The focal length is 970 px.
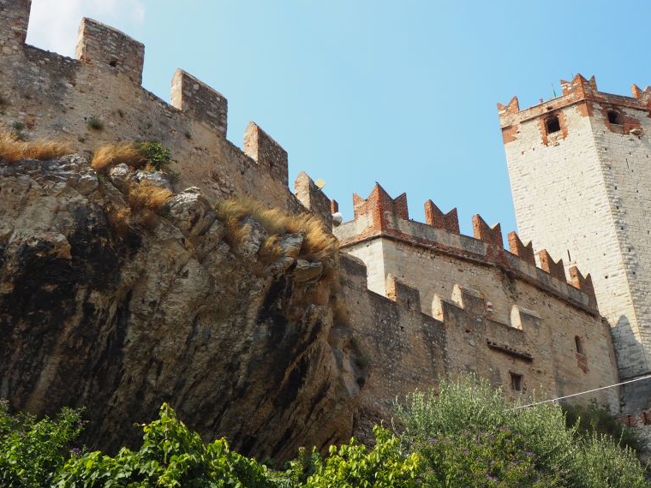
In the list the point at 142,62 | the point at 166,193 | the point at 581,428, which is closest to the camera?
the point at 166,193

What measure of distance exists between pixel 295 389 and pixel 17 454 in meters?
5.51

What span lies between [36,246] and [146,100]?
426cm

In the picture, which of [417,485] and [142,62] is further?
[142,62]

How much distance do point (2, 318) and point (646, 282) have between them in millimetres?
23464

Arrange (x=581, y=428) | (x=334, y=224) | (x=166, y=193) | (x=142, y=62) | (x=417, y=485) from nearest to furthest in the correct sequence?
(x=417, y=485) → (x=166, y=193) → (x=142, y=62) → (x=581, y=428) → (x=334, y=224)

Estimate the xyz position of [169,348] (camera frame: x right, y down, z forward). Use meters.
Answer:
(-2.04, 1.37, 12.60)

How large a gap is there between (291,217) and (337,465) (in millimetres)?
5712

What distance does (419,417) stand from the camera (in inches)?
602

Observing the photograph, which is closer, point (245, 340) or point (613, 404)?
point (245, 340)

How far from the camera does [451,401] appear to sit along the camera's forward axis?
15.6 meters

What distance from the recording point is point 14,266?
37.7 feet

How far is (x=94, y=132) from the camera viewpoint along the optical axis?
1429 centimetres

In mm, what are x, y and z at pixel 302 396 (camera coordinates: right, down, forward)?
(-329, 2212, 14011)

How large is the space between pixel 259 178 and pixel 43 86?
4.04 meters

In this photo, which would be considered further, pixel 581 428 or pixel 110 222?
pixel 581 428

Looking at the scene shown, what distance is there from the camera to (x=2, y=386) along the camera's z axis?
36.8ft

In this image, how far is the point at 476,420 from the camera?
1515cm

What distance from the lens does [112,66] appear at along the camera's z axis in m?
15.1

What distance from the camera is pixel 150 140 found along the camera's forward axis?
14844 millimetres

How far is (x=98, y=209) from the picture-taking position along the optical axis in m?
12.4

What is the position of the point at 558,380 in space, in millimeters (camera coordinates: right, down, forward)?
(5712, 3344, 23792)

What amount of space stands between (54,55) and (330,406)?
21.9ft
